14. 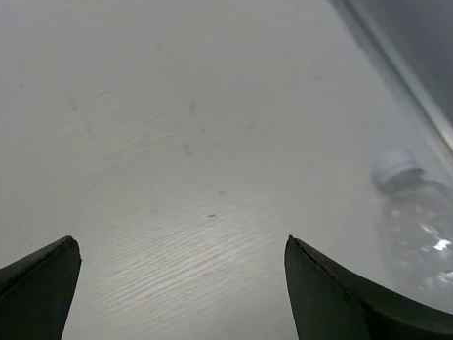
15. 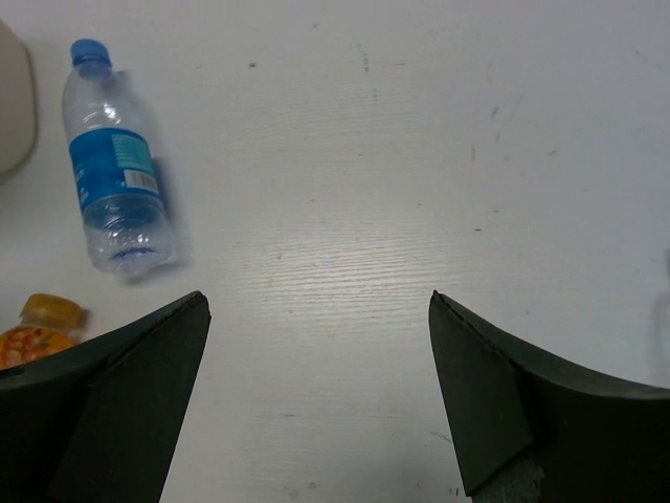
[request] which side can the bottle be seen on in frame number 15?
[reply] left
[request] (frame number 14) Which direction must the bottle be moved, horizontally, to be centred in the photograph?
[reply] left
